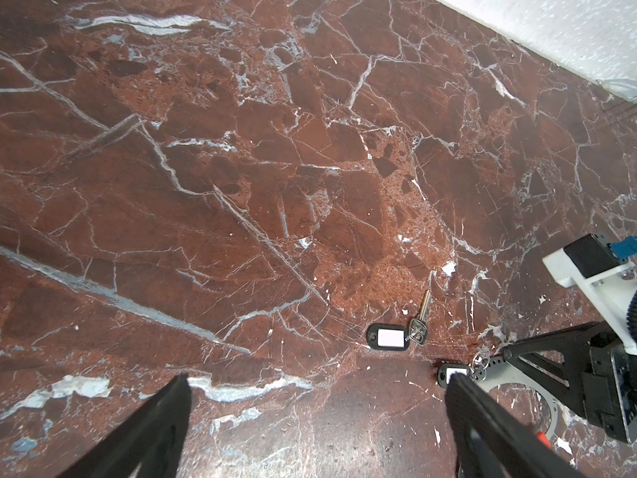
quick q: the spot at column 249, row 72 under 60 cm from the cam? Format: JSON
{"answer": true}
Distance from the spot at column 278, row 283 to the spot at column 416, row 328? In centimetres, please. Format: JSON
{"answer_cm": 15.0}
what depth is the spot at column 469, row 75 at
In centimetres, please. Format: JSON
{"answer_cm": 38.4}
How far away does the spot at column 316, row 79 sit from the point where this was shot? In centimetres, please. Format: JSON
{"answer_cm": 29.0}
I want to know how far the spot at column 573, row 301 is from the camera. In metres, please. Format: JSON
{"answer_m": 0.372}
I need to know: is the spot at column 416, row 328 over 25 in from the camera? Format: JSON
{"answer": false}
